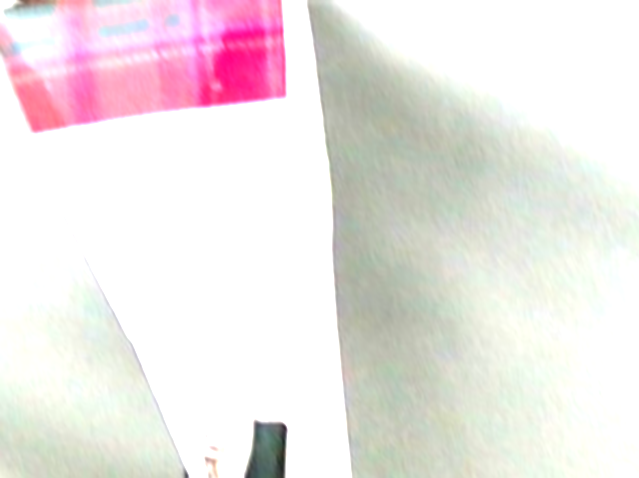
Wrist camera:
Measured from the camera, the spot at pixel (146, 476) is 31 centimeters away.
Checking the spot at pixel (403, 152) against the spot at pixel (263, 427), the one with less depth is the spot at pixel (263, 427).
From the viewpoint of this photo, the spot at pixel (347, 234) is 27 centimeters away.
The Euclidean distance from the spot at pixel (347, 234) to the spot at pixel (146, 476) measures 12 centimeters.
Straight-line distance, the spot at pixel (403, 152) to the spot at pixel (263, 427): 13 centimeters.
